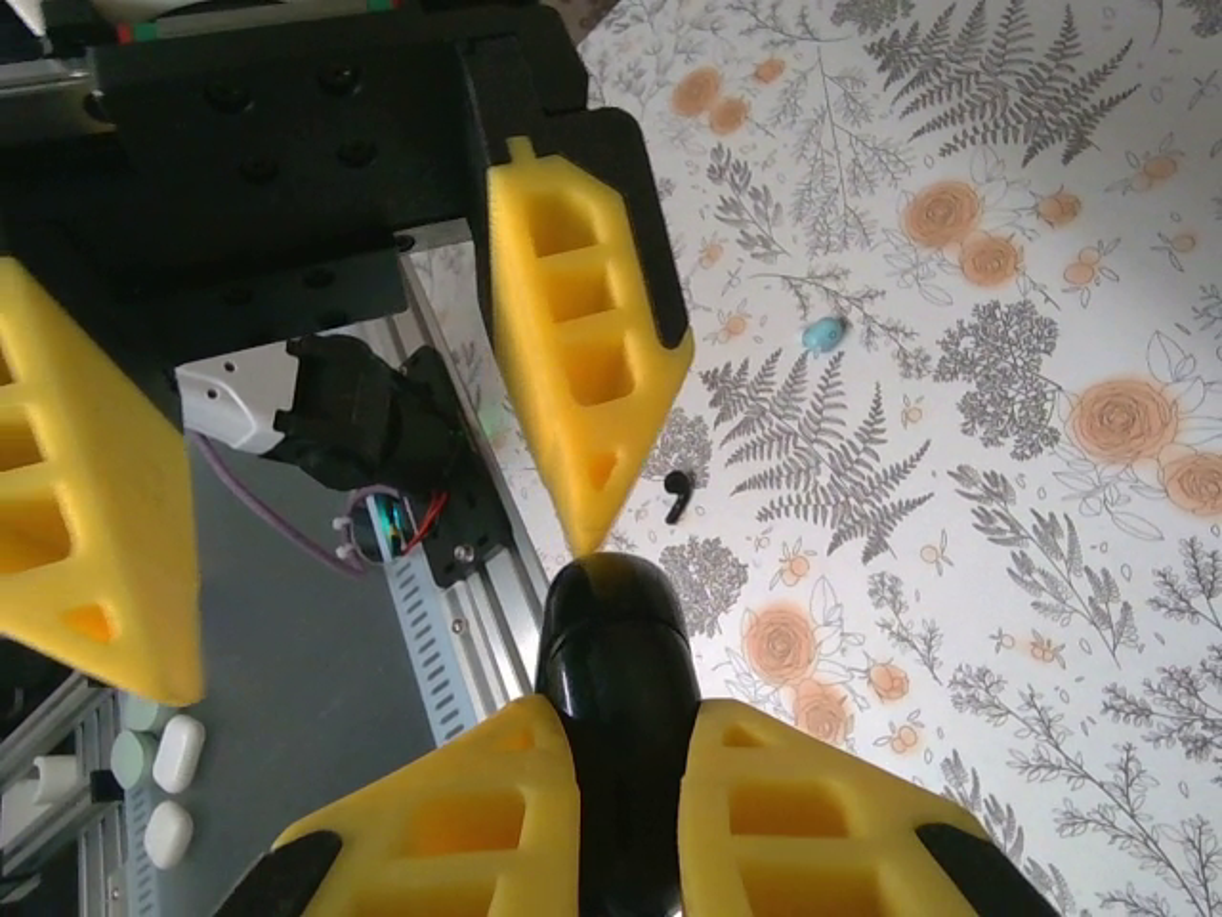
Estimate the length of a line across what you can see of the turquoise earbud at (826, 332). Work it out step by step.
Actual span ≈ 2.5 cm
Edges: (808, 350), (841, 318)
Span in pixels = √((841 - 808)² + (350 - 318)²) = 46 px
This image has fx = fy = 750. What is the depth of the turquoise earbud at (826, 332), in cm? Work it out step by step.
Depth = focal length · actual span / span in pixels = 750 · 2.5 / 46 = 40.8 cm
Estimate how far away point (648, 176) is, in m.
0.118
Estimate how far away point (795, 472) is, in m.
0.418
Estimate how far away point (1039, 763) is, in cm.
32.1
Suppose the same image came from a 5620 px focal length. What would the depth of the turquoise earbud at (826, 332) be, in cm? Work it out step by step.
Depth = focal length · actual span / span in pixels = 5620 · 2.5 / 46 = 305.4 cm
